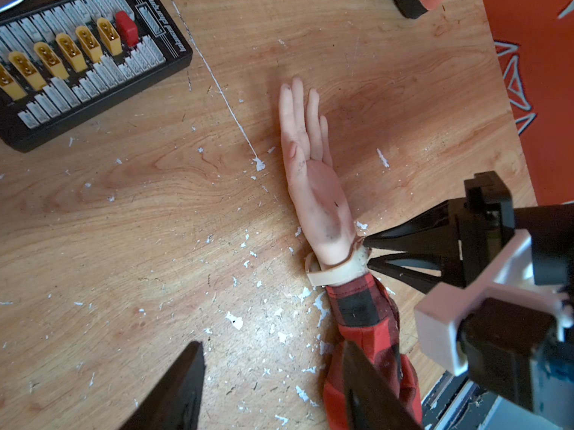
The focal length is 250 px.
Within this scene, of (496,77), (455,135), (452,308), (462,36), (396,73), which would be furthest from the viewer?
(496,77)

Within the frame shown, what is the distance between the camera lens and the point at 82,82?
167 mm

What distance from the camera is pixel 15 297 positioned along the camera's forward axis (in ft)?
0.518

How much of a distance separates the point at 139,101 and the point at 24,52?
0.069m

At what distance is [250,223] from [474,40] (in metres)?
0.516

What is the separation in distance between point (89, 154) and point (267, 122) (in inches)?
6.12

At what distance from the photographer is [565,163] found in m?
0.556

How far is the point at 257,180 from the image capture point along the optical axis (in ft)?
0.811

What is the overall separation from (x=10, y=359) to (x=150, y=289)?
0.089 metres

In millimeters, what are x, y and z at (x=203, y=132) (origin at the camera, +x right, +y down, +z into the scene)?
(-76, -70, 223)

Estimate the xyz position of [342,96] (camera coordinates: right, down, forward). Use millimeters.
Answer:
(65, -133, 306)

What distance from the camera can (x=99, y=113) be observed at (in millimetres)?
184

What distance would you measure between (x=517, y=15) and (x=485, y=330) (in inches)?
26.91

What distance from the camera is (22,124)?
150 mm

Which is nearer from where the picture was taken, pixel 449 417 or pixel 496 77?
pixel 449 417

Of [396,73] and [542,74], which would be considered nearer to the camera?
[396,73]

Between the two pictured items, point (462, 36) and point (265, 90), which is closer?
point (265, 90)

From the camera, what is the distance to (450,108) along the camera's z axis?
1.357 feet

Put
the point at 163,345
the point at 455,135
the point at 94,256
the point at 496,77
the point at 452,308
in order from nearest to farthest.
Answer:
1. the point at 452,308
2. the point at 94,256
3. the point at 163,345
4. the point at 455,135
5. the point at 496,77

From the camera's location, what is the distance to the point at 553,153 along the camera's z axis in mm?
564

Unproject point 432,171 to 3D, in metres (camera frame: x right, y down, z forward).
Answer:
(0.209, -0.060, 0.382)

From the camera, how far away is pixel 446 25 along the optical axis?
1.383 ft

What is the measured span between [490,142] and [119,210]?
574 mm
